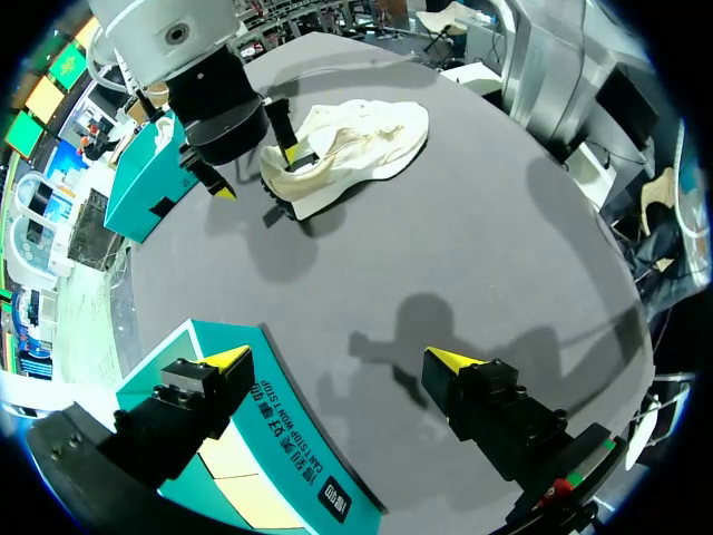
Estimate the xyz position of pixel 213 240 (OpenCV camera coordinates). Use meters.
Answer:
(-0.259, -0.051, 0.397)

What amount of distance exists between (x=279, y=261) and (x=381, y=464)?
0.340m

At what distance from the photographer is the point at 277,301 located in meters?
0.335

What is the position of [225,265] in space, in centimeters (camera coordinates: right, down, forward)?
(-21.6, -0.2, 37.4)

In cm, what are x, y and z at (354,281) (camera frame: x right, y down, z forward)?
(0.8, 2.0, 31.9)

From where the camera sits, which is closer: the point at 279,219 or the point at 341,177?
the point at 341,177

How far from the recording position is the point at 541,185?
11.38 inches

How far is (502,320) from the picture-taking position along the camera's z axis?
0.261 m

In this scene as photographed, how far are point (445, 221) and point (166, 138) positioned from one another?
636mm

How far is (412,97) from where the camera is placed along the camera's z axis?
394 millimetres

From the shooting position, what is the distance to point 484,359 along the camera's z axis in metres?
0.253

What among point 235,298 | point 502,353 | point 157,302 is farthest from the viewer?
point 157,302

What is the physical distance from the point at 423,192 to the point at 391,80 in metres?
0.340

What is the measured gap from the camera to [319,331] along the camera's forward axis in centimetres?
31.0

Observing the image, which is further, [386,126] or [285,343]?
[285,343]

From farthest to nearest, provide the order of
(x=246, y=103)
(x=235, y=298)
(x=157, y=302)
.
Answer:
(x=157, y=302), (x=235, y=298), (x=246, y=103)

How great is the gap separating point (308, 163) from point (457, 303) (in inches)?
11.34

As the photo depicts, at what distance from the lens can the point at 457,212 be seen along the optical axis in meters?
0.313

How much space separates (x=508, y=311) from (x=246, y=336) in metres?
0.352

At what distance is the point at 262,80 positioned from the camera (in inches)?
21.88

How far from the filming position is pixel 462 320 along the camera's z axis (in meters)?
0.274

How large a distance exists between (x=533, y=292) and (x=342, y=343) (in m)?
0.280

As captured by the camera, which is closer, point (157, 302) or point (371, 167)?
point (371, 167)
